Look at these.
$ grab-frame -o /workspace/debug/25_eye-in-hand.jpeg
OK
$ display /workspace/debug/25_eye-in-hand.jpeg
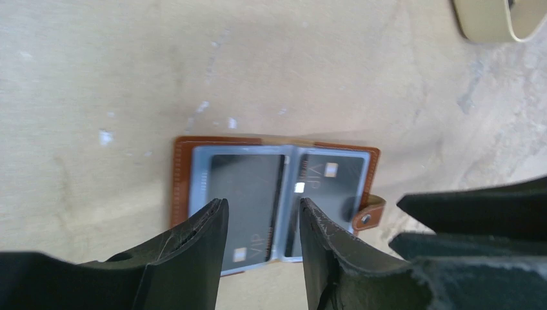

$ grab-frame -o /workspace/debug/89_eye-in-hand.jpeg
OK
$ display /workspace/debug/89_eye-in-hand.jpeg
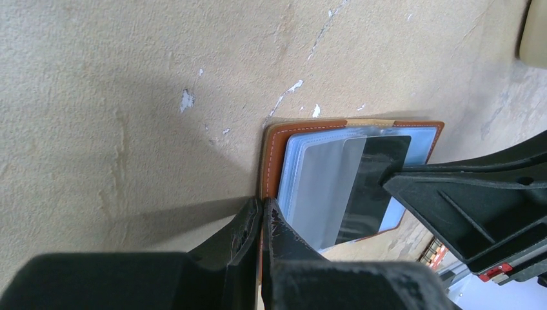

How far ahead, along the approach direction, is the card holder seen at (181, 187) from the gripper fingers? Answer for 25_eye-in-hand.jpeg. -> approximately 0.017 metres
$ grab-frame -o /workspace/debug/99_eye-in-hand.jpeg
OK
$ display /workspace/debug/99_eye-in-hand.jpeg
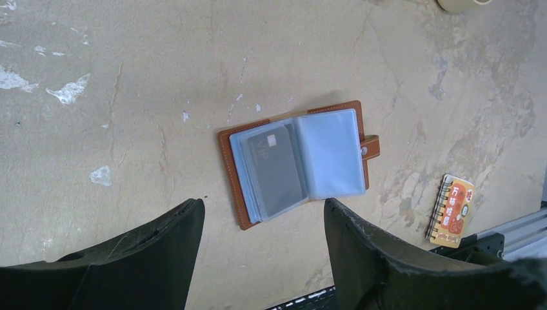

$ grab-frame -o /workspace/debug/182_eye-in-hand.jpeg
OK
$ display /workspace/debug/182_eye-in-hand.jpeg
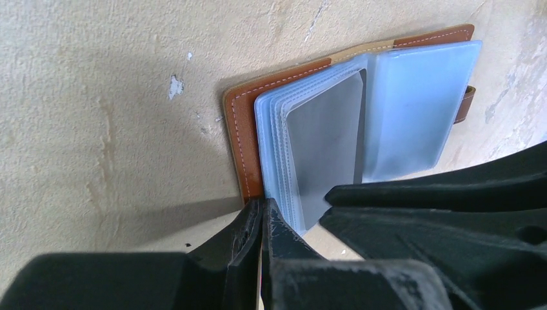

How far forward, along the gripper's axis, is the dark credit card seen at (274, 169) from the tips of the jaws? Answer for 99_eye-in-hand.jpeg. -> approximately 0.100 metres
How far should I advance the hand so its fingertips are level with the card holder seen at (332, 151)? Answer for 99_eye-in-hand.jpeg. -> approximately 0.121 metres
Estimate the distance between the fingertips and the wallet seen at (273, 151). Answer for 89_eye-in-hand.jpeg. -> approximately 0.029 metres
